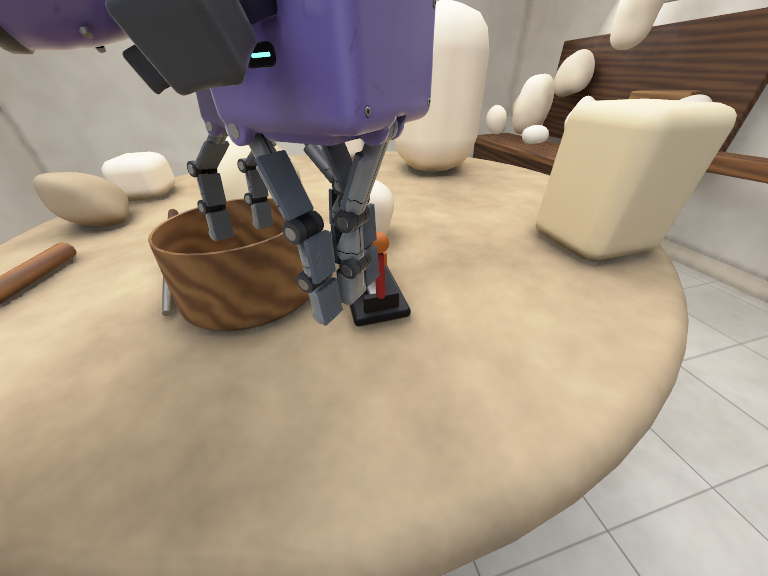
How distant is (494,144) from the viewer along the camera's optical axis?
2526 mm

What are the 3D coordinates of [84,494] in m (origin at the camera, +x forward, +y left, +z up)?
(0.260, 0.273, -0.188)

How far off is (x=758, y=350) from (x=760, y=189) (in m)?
0.972

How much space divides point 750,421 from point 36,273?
2153 mm

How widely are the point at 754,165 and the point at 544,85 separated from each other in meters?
1.344

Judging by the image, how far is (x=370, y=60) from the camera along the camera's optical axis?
10.7cm

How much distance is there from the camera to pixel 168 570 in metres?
0.219

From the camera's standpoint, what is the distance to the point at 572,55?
2171 millimetres

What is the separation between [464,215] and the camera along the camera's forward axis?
30.30 inches

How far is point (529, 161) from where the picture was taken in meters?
2.212

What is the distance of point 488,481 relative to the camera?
25.9 cm

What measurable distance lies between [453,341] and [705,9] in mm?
2819

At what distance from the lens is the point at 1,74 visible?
225.1 centimetres

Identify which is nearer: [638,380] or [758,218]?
[638,380]

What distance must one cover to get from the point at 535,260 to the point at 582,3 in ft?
10.570

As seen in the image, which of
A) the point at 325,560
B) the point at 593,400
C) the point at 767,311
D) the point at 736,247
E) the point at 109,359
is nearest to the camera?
the point at 325,560

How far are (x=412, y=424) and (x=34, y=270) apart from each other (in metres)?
0.763

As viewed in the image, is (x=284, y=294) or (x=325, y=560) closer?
(x=325, y=560)

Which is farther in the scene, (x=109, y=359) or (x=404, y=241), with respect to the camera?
(x=404, y=241)

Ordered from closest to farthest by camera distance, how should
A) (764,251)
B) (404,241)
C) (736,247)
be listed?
(404,241) → (764,251) → (736,247)

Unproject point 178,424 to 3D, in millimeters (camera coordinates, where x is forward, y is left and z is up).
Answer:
(312, 225, -149)

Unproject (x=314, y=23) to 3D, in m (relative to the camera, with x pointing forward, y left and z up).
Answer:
(0.098, 0.024, 0.091)

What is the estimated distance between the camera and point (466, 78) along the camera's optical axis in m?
0.892
